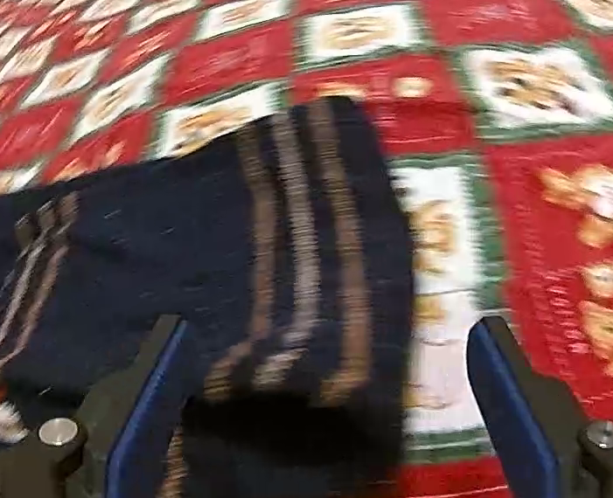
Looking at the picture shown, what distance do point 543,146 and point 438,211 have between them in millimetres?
66

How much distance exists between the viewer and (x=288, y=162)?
9.32 inches

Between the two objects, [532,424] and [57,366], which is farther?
[57,366]

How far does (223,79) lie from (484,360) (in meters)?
0.297

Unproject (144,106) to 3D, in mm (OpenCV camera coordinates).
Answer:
(-113, -97, 353)

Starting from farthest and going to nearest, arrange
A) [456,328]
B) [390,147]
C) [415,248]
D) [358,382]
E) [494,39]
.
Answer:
1. [494,39]
2. [390,147]
3. [415,248]
4. [456,328]
5. [358,382]

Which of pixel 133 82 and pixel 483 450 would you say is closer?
pixel 483 450

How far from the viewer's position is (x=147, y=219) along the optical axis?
24.0 cm

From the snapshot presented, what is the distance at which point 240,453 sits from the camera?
16.1 centimetres

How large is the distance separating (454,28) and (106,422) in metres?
0.326

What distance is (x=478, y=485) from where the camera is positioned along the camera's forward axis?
14.8 cm

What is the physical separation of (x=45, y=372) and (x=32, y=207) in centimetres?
12.6

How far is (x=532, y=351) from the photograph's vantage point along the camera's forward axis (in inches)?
6.87

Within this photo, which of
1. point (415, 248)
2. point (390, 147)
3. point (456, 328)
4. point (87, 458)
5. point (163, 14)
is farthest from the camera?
point (163, 14)

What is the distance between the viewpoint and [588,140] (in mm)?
234

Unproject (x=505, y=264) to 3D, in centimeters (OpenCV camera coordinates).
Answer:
(7.8, 0.7, 20.3)

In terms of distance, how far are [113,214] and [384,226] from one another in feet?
0.420

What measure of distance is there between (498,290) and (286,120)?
0.406ft

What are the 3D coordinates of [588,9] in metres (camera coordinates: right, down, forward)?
(0.196, -0.162, 0.309)

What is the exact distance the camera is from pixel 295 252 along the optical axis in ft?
0.680

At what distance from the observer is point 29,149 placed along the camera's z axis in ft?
1.257

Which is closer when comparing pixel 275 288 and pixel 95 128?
pixel 275 288

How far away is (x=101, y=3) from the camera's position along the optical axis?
1.973 ft
